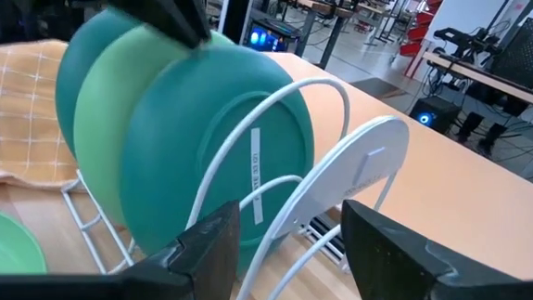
[request] How far do the fingertips need to slide left or right to match up with the smooth light-green round plate near (5, 252) in metres? Just the number. Positive means right.
[reply] -0.250
[request] Given the gripper's current pointing direction, how far ahead of the fingertips is the smooth light-green round plate near (5, 252) in metres? Just the number.
[reply] 0.135
[request] In the robot's wrist image, does the tool tip move up or down to aim at the smooth light-green round plate near (5, 252)?
[reply] down
